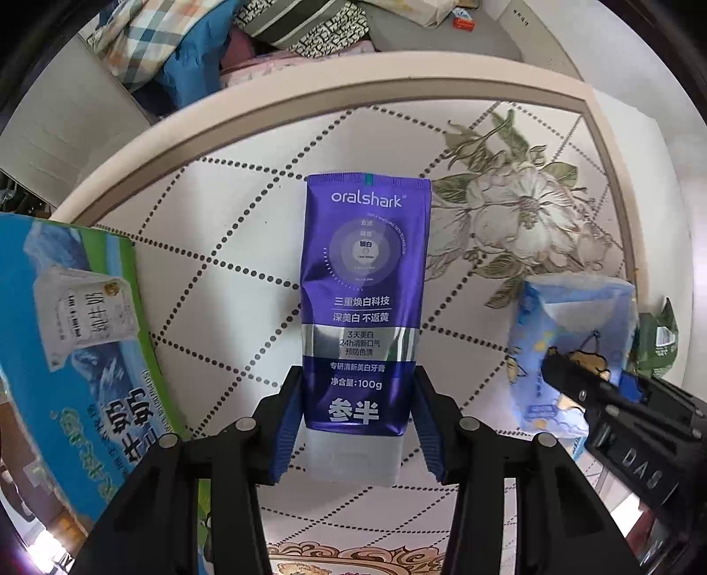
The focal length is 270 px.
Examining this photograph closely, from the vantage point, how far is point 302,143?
0.114m

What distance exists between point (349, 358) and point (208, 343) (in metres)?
0.074

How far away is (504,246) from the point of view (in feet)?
0.397

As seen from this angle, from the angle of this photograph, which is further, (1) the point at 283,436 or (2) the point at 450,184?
(2) the point at 450,184

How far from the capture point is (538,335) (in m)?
0.105

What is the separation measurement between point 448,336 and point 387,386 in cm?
4.3

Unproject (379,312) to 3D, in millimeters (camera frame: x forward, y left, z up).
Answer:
(96, -9, -4)

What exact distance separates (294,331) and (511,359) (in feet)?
0.367

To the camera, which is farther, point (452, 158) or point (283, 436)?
point (452, 158)

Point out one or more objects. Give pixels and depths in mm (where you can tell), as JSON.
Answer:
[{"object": "blue-green milk carton box", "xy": [75, 336]}, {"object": "purple oralshark toothpaste tube", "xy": [365, 283], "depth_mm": 94}, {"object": "floral table", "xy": [221, 248], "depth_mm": 116}]

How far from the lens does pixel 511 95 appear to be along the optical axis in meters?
0.114

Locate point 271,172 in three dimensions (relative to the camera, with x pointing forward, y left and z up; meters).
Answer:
(0.114, 0.040, 0.061)

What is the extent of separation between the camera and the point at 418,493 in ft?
0.426

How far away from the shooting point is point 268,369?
0.121 metres

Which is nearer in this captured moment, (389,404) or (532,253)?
(389,404)

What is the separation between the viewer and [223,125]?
11.1 centimetres

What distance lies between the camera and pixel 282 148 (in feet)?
0.373

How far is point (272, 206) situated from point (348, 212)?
1.77 inches
